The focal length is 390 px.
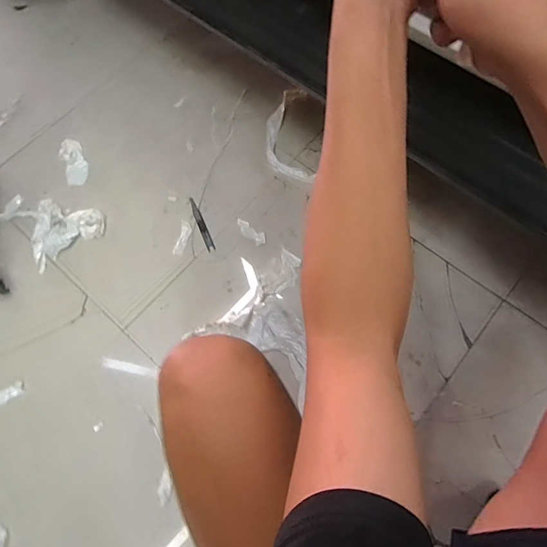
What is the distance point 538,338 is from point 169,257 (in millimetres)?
831

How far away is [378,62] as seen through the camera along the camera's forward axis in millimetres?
273

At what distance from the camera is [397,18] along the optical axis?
273 mm

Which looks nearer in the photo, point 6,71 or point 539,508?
point 539,508

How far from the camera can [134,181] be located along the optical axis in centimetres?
103.0

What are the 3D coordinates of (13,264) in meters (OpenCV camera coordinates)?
(-0.625, -0.022, 0.937)

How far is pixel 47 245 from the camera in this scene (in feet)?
3.139

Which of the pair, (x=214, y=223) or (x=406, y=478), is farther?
(x=214, y=223)

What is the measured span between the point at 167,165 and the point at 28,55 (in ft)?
2.151

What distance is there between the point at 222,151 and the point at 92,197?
357 mm

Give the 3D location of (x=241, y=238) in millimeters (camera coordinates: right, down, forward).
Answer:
(-79, -86, 951)

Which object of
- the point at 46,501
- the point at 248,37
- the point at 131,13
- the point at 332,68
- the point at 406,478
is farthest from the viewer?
the point at 131,13

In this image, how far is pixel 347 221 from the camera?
28.5cm

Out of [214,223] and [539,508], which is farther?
[214,223]

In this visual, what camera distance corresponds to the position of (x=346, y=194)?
285mm

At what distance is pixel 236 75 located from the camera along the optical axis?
1129mm

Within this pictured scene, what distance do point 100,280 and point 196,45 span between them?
0.763 meters

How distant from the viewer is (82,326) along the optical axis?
0.897m

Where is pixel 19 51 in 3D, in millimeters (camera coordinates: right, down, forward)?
(-805, -703, 1236)

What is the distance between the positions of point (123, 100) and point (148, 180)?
27.4 cm

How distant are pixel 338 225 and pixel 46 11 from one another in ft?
4.950

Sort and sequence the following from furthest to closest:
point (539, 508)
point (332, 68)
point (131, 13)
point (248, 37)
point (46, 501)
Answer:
point (131, 13) → point (46, 501) → point (248, 37) → point (539, 508) → point (332, 68)

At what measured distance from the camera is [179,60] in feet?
3.758
